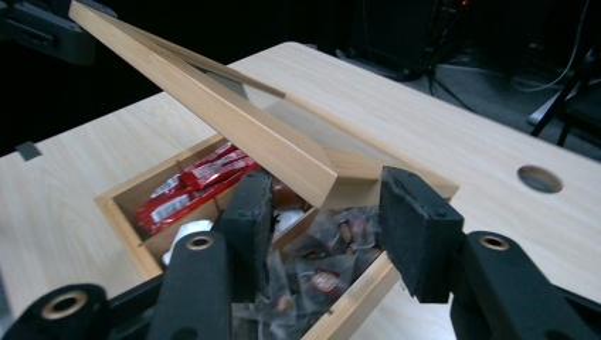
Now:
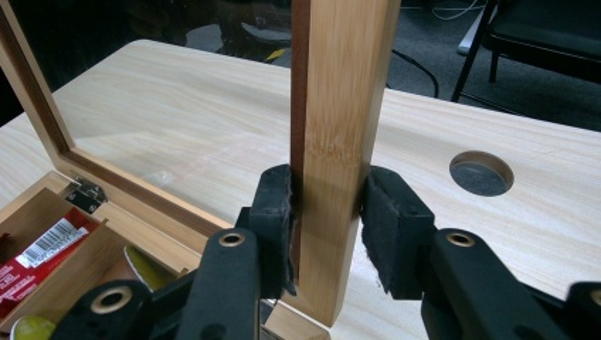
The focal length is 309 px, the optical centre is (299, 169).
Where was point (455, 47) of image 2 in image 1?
[526, 117]
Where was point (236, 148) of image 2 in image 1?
[367, 125]
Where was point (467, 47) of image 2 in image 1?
[538, 118]
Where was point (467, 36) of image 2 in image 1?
[540, 109]
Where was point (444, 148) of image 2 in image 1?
[515, 159]
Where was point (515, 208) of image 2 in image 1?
[558, 203]
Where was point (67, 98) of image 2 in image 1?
[244, 68]
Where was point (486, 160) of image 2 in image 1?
[546, 176]
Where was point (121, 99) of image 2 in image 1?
[283, 78]
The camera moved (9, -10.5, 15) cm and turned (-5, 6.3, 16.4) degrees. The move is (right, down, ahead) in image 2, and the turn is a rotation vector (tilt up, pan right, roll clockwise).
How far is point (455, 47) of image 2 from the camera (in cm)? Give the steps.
In image 1: (526, 117)
Lens distortion: small
Without the rotation = (526, 117) rotated by (5, -6.3, -16.4) degrees = (457, 38)
Parallax in y = 38 - 47 = -9 px, too small to triangulate
Estimated depth ≈ 144.6 cm
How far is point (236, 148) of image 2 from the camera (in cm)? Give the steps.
In image 1: (367, 125)
Lens distortion: small
Without the rotation = (367, 125) rotated by (5, -6.3, -16.4) degrees = (314, 86)
Parallax in x = 314 - 236 = 78 px
Pixels from centre = 314 - 299 = 15 px
Depth = (focal length × move right - pixels from centre × move ahead) / parallax = (309 × 9 - 15 × 15) / 78 = (2781 - 225) / 78 = 2556 / 78 = 32.8 cm
